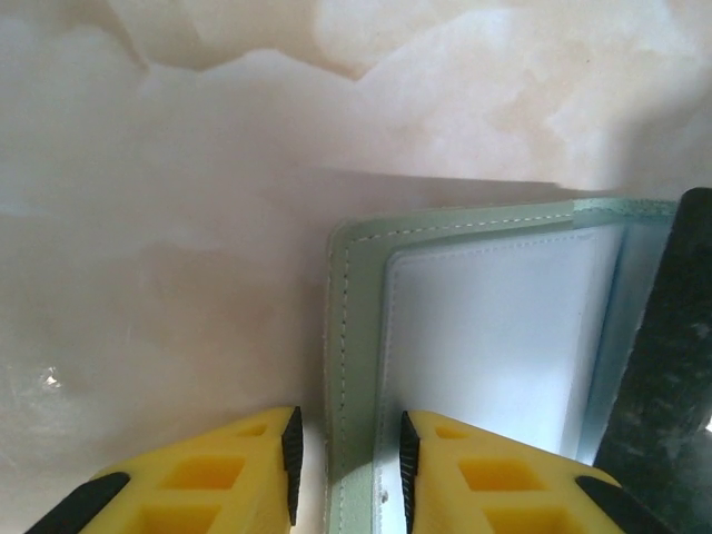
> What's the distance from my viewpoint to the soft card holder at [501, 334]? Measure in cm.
Approximately 10.0 centimetres.
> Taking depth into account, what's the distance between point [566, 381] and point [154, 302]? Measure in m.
About 0.102 metres, straight-line.
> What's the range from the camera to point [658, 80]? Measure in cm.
Point [658, 80] sits about 9.9 centimetres away.
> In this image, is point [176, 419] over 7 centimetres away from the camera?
Yes.
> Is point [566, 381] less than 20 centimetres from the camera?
Yes.
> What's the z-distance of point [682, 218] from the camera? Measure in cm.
I'd estimate 8.5 centimetres.
